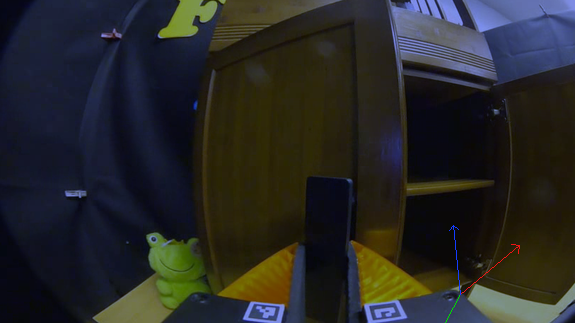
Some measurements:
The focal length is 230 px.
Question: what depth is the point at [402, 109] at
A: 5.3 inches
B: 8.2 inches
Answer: A

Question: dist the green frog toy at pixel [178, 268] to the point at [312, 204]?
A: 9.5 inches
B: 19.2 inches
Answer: B

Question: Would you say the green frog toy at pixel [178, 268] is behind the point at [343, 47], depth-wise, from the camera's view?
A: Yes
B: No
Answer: A

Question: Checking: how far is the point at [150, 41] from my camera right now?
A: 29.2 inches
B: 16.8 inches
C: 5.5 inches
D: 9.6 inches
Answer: A

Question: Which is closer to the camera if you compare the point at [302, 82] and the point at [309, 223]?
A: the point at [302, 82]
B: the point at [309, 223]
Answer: B

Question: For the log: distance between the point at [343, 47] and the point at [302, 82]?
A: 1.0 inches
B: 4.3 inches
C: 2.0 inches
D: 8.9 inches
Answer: C

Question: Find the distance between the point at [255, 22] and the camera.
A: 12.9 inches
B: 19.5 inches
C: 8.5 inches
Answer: A

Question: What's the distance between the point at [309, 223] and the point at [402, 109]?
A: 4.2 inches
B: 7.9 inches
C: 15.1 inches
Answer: A

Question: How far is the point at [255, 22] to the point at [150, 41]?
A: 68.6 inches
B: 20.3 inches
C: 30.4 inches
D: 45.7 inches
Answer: C

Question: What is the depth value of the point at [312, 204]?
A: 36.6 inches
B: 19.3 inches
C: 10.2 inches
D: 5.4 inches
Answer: D

